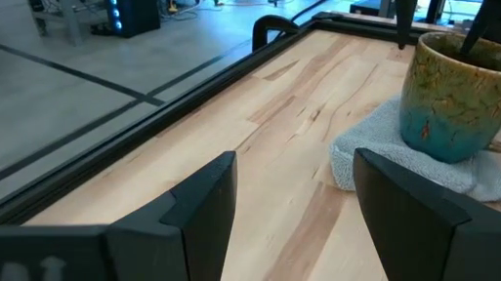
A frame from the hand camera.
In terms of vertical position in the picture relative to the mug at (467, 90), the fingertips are further down.
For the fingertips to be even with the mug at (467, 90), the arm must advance 16 cm.
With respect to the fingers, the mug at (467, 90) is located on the right.
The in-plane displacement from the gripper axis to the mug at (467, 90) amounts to 16 cm right and 2 cm down.
